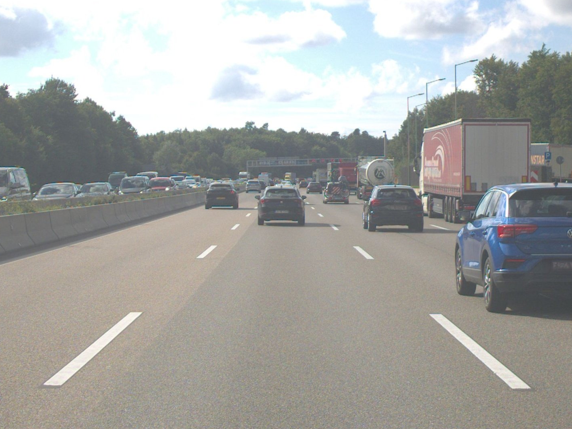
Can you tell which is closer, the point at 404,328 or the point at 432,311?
the point at 404,328

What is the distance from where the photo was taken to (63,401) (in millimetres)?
9725

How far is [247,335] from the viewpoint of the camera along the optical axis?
14055mm

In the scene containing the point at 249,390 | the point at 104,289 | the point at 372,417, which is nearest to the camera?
the point at 372,417

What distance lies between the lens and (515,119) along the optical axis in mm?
49530

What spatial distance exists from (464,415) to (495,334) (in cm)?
521

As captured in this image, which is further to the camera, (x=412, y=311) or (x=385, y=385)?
(x=412, y=311)

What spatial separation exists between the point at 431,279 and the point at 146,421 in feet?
44.3

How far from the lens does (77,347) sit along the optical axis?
1294 cm

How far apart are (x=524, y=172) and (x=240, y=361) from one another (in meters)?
38.8

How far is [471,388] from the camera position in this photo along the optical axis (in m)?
10.4

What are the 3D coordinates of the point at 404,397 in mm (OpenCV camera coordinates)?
(845, 1298, 9836)

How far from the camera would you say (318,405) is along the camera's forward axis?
9.63 m

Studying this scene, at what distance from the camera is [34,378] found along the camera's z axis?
35.7 ft

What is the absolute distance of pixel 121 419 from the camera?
8962mm

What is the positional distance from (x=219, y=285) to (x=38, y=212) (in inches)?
532

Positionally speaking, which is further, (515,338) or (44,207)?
(44,207)

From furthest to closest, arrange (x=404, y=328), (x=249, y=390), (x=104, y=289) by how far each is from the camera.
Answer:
(x=104, y=289) > (x=404, y=328) > (x=249, y=390)

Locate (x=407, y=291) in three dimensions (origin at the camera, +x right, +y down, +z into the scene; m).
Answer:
(1.71, 1.08, 19.43)

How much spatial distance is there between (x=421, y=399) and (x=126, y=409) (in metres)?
2.13

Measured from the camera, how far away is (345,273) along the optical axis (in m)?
23.8

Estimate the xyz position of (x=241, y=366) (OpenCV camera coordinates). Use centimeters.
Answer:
(-38, 128, 1168)

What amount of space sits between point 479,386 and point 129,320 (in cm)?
578
